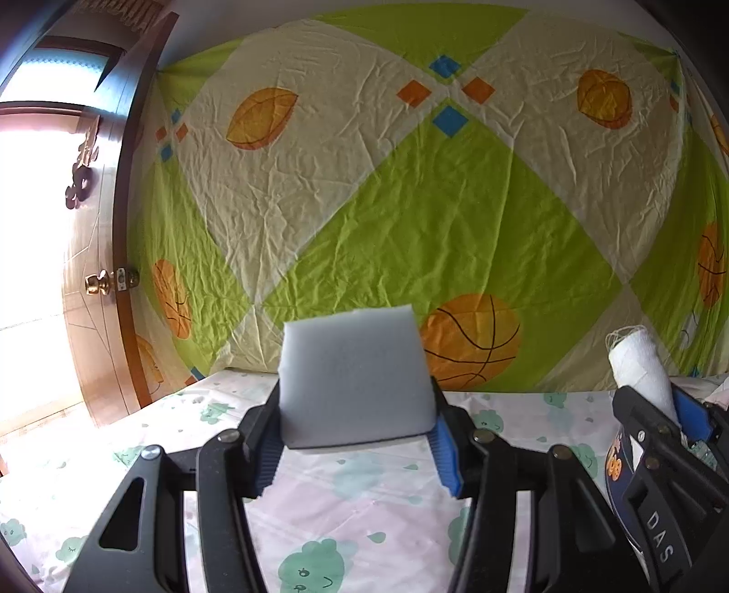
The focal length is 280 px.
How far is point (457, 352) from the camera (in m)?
0.348
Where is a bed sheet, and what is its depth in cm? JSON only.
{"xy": [373, 519], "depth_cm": 17.7}
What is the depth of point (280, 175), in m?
0.366
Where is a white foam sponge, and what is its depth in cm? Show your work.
Pixel: (353, 373)
Edge pixels: (280, 385), (427, 368)
Size in pixels = sqrt((427 - 280)^2 + (385 - 368)^2) = 148 px
Actual size ≈ 5.6 cm
Distance = focal length * actual size / size in pixels = 280 * 5.6 / 148 = 10.6 cm
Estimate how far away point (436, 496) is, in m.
0.195
